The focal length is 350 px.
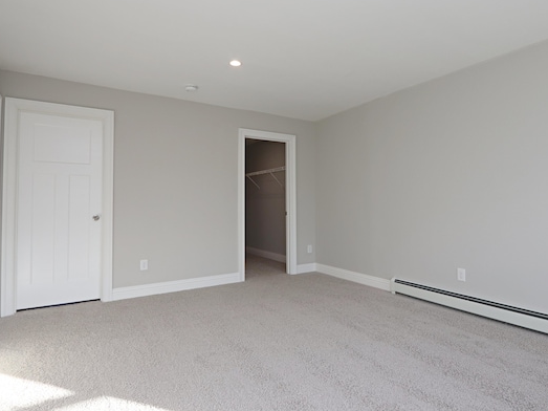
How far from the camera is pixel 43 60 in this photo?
324cm

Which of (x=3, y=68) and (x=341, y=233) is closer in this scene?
(x=3, y=68)

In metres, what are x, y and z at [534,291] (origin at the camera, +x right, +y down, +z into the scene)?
(2.14, 0.71, 2.74)

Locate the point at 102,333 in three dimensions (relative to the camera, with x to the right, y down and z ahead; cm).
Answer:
(-137, 103, 290)

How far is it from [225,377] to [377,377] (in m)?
0.90

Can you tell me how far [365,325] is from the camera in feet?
9.65

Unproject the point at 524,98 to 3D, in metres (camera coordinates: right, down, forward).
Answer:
(2.10, -0.90, 2.79)

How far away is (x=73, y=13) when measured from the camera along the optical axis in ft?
8.06

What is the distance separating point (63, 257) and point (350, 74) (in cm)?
351

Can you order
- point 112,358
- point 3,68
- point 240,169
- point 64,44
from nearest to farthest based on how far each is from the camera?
point 112,358
point 64,44
point 3,68
point 240,169

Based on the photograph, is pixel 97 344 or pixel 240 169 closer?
pixel 97 344

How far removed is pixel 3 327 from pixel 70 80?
2421 mm

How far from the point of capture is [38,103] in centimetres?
359

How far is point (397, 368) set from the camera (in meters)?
2.15

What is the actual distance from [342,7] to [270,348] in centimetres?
241

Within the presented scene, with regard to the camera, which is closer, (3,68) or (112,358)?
(112,358)

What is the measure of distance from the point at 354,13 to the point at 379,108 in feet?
6.61

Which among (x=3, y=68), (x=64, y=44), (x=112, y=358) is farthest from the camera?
(x=3, y=68)

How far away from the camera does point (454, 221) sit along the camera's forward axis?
11.0 ft

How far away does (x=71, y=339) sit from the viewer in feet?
9.18

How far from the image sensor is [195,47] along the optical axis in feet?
9.64

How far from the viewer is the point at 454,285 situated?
3371 millimetres

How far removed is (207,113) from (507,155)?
3.38 metres
